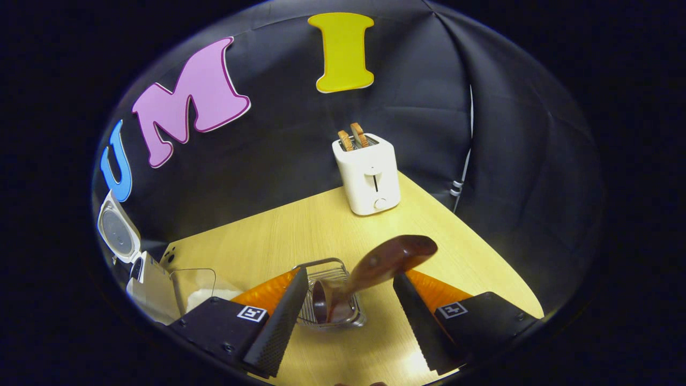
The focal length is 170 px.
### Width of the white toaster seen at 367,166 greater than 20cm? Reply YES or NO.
NO.

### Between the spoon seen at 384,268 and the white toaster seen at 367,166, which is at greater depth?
That's the white toaster.

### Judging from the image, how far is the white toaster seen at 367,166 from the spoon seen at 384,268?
I'd say 244mm.

